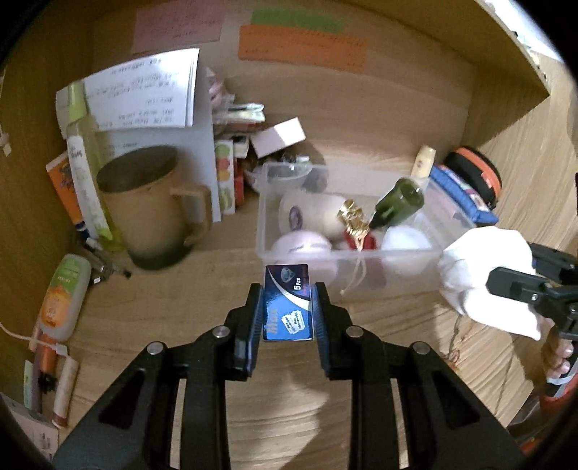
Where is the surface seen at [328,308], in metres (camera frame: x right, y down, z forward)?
(0.018, 0.033, 0.094)

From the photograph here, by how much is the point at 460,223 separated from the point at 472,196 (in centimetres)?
16.5

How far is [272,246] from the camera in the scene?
18.6 centimetres

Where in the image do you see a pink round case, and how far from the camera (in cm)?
(301, 246), 17.5 cm

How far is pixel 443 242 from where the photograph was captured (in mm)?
261

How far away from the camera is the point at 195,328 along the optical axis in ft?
0.573

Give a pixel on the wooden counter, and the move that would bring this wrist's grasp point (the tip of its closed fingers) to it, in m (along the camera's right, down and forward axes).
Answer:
[180,289], offset (-0.111, 0.022, 0.073)

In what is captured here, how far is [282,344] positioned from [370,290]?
99mm

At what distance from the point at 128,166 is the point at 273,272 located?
169mm

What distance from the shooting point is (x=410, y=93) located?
32.3cm

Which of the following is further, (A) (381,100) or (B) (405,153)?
(B) (405,153)

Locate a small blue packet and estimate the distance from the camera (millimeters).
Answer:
(288, 303), 118 millimeters

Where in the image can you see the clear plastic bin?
(397, 282)

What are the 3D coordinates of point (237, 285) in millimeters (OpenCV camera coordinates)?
(-52, 52, 218)

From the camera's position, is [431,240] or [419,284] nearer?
[419,284]

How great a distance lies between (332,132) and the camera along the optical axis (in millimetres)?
363

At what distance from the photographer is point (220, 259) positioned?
0.795ft

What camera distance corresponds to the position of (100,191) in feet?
0.471

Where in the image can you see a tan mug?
(151, 206)

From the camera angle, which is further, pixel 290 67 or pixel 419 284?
pixel 290 67

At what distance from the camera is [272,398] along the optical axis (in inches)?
5.34

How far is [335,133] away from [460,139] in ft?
1.156
